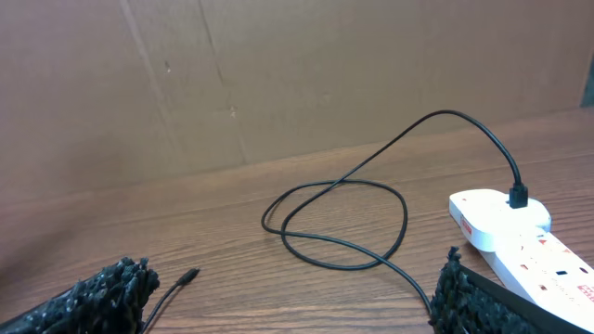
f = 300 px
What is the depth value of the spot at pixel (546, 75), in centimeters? About 55.5 centimeters.
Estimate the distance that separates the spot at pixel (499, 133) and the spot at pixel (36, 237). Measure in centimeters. About 88.1 centimeters.
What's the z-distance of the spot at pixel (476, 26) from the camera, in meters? About 0.526 meters.
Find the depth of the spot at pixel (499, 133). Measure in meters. About 0.545 meters.
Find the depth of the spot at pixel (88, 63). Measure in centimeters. About 58.9 centimeters.
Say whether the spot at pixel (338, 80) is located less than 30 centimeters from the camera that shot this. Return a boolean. False
